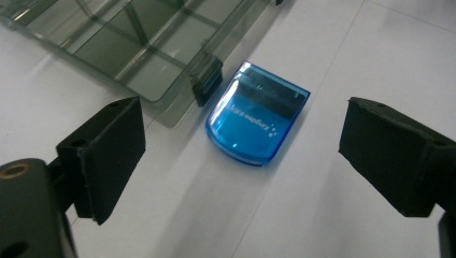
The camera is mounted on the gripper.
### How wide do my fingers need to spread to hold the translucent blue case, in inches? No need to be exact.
2 inches

